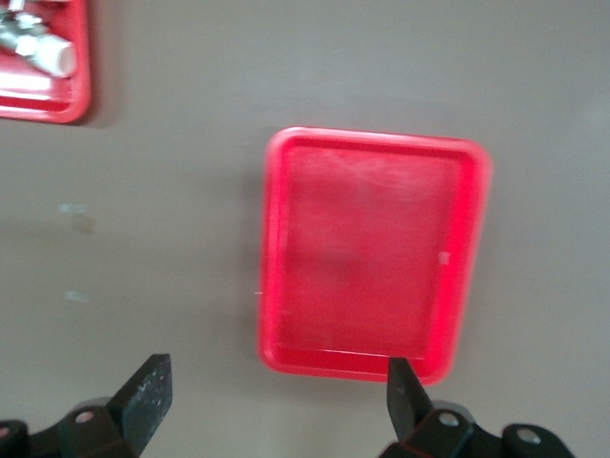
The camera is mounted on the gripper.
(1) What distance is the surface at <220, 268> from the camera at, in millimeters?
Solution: 515 millimeters
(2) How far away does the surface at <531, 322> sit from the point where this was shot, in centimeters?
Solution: 51.2 centimeters
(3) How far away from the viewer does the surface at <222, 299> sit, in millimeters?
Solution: 526 millimeters
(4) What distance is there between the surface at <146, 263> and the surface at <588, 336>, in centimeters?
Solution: 63.0 centimeters
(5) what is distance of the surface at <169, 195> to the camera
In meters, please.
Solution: 0.493 meters
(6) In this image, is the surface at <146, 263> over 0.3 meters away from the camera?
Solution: yes
